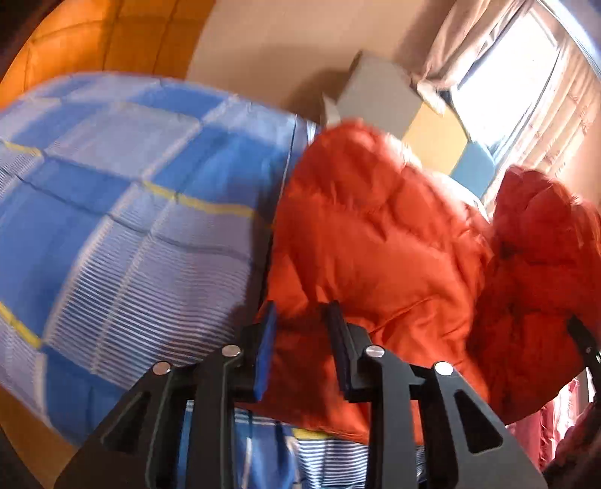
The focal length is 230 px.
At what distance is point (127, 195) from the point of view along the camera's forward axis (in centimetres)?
15.0

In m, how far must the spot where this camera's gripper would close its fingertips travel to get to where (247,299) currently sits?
0.037

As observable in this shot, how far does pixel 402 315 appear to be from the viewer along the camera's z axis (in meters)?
0.107

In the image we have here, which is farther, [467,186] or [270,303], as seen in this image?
[467,186]

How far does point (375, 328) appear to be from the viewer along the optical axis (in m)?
0.107

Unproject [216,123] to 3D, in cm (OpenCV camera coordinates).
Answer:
(-11.4, -18.0, 27.5)

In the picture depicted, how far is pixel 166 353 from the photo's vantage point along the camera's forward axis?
0.346 feet

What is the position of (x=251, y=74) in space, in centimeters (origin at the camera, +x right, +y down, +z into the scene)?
(-26.7, -101.9, 102.0)

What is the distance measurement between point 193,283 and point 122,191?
109 mm

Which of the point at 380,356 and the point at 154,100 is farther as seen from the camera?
the point at 154,100

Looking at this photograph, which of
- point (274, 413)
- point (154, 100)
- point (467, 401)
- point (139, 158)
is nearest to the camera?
point (467, 401)

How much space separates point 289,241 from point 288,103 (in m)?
1.330

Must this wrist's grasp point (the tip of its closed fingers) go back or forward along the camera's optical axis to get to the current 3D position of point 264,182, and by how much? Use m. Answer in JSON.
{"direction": "forward", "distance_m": 0.103}

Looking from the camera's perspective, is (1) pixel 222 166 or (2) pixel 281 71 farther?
(2) pixel 281 71

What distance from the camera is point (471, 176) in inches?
41.62

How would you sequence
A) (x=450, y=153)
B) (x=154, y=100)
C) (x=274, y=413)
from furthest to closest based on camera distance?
(x=450, y=153)
(x=154, y=100)
(x=274, y=413)

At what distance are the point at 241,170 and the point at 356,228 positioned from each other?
0.526 ft

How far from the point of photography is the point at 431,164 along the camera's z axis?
3.369 feet

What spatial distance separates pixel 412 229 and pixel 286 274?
0.250 feet

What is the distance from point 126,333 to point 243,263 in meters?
0.094

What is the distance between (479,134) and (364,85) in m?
1.043

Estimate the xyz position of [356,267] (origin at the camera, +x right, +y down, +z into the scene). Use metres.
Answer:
(0.029, 0.007, 0.113)

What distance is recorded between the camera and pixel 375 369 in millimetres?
66

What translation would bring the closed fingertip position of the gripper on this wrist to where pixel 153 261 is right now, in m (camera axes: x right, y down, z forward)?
(-0.095, -0.029, 0.002)

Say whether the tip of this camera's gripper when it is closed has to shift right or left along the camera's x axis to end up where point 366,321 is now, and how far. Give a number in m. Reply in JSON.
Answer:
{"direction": "right", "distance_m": 0.035}

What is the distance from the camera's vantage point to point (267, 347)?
0.087m

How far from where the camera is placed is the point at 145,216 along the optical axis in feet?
0.487
